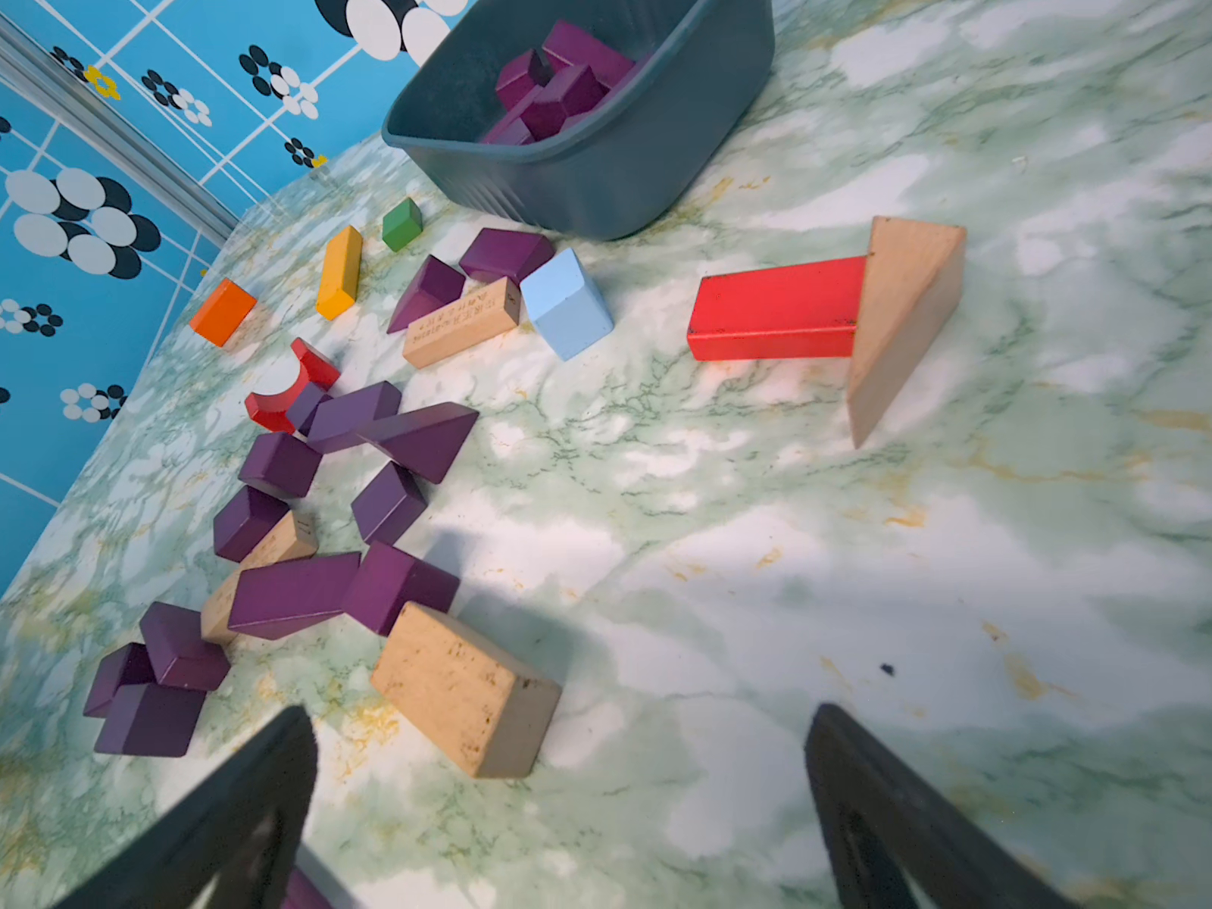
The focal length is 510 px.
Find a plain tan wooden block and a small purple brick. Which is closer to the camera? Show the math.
Plain tan wooden block: pixel (480, 702), depth ≈ 15.3 cm
Small purple brick: pixel (151, 717), depth ≈ 24.7 cm
Depths: 15.3 < 24.7
Closer to the camera: plain tan wooden block
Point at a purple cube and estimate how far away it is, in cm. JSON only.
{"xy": [394, 582], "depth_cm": 19.6}
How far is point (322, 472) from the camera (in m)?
0.31
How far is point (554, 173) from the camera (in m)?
0.22
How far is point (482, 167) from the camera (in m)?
0.25
